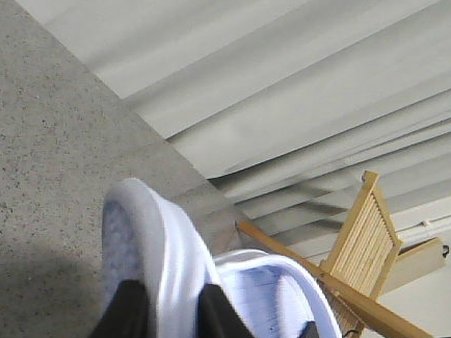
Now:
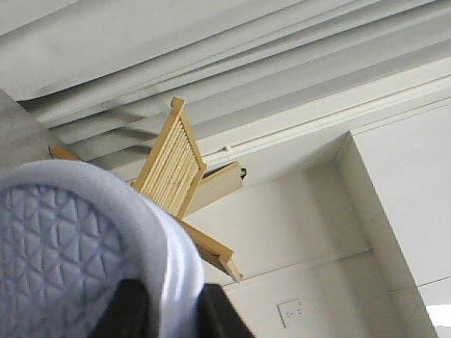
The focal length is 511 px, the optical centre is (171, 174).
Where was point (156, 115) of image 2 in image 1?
[344, 189]
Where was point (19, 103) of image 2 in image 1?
[209, 181]
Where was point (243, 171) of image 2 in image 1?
[445, 248]
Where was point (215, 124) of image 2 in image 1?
[411, 196]
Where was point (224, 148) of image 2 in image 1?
[423, 222]
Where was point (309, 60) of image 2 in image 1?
out of view
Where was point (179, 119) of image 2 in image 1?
[371, 193]
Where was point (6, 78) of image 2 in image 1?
[200, 159]
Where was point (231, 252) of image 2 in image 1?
out of view
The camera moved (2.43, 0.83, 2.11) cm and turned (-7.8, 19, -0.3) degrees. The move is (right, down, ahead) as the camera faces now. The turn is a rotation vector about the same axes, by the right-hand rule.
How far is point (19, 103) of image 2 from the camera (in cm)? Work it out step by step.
Same point in image 1: (209, 181)
Lens distortion: small
With the camera's turn undone = (209, 181) rotated by (7.8, -19, 0.3) degrees = (36, 109)
Shift in x = 36 - 19 = 17 px
Pixels from centre = 36 - 171 = -135 px
Depth = (focal length * move right - pixels from centre * move ahead) / shift = (511 * 2.43 - (-135) * 2.11) / 17 = (1241.73 - (-284.85)) / 17 = 1526.58 / 17 = 89.8 cm
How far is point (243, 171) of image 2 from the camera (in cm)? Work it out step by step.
Same point in image 1: (445, 248)
Lens distortion: small
With the camera's turn undone = (445, 248) rotated by (7.8, -19, 0.3) degrees = (252, 174)
Shift in x = 252 - 243 = 9 px, too small to triangulate
Estimated depth ≈ 171.3 cm
